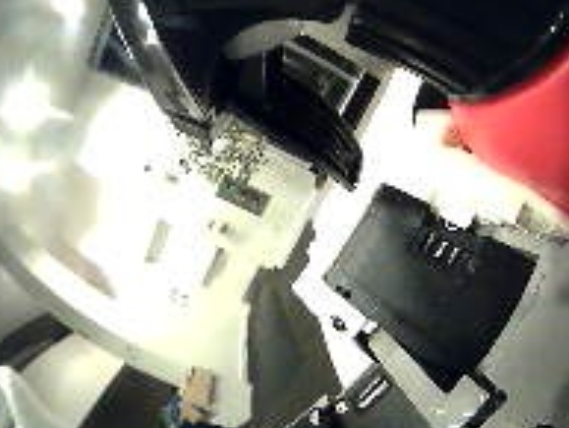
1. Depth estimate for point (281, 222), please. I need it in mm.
3144
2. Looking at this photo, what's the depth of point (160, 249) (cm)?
295.3
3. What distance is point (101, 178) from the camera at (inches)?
102.1
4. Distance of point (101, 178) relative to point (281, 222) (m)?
2.687
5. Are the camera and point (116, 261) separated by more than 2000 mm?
yes
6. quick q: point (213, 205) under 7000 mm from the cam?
yes
